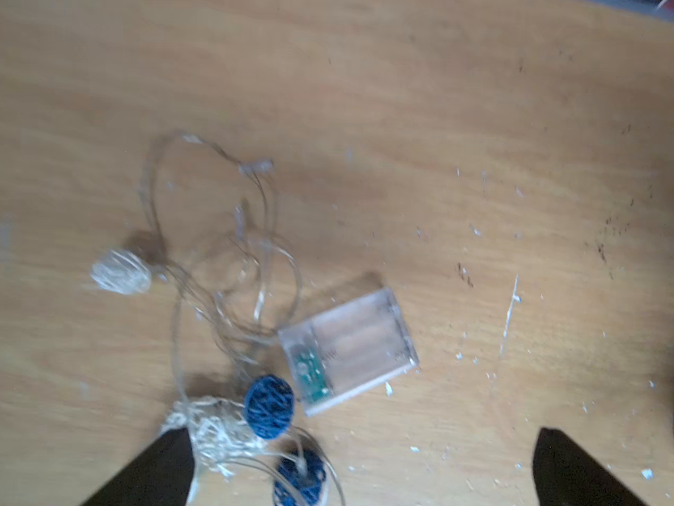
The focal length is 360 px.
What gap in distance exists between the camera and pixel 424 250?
26.5cm

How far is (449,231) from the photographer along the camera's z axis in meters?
0.27

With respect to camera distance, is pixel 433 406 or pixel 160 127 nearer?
pixel 433 406

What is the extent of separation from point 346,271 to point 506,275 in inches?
4.80

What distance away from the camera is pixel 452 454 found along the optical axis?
23.6cm

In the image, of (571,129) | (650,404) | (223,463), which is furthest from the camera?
(571,129)

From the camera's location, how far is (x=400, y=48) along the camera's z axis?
0.30 m

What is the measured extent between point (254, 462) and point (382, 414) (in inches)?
3.33

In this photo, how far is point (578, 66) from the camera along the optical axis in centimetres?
31.7

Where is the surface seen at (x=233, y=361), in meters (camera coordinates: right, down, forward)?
(-0.067, 0.065, 0.237)

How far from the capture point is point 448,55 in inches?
12.05

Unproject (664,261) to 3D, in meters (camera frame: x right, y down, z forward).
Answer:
(0.269, 0.006, 0.280)

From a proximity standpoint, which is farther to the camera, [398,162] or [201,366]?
[398,162]

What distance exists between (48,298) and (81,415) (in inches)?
2.82

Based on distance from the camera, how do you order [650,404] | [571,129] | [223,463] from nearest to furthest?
[223,463] < [650,404] < [571,129]

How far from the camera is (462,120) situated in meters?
0.29

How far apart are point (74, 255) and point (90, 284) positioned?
0.02 m

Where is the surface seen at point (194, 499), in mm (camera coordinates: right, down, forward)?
(-84, 137, 219)

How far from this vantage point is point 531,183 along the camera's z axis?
0.28 meters

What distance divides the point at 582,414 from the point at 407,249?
166mm

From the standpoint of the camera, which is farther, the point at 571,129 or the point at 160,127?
the point at 571,129

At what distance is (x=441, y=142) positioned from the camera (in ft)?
0.94

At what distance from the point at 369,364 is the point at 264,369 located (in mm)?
69
